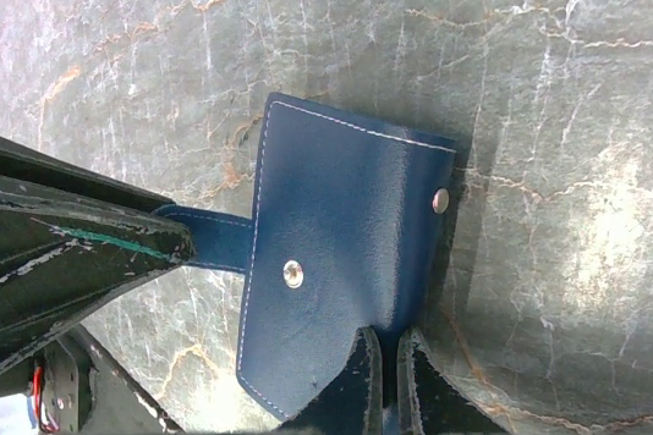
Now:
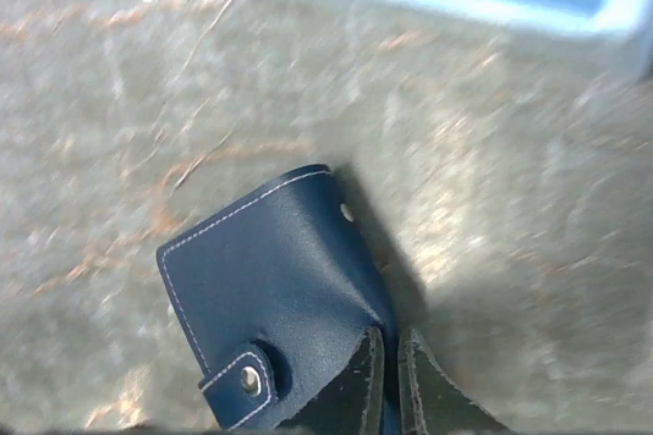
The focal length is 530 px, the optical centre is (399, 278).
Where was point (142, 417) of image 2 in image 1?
[207, 361]
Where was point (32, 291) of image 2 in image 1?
hidden
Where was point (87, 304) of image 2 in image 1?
hidden
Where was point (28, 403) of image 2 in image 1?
[138, 346]
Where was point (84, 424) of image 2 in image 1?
[170, 365]
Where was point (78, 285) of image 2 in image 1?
hidden
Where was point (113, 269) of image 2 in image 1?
hidden
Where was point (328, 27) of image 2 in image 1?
out of view
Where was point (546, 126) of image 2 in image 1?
[540, 34]
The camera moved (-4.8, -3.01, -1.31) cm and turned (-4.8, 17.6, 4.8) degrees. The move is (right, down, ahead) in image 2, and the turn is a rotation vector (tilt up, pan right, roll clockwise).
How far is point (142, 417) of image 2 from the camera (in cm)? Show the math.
In image 1: (207, 361)
Lens distortion: small
With the camera's turn undone = (207, 361) rotated by (4.8, -17.6, -4.8) degrees = (4, 353)
Shift in x = 4 - 142 = -138 px
Pixels from centre = 4 - 399 = -395 px
Depth = (focal length · move right - pixels from centre · move ahead) / shift = (530 · (-4.8) - (-395) · (-1.31)) / (-138) = (-2544 - 517.45) / (-138) = -3061.45 / (-138) = 22.2 cm
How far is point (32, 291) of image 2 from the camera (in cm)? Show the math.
In image 1: hidden, so can't triangulate
Depth by eye ≈ 23.6 cm
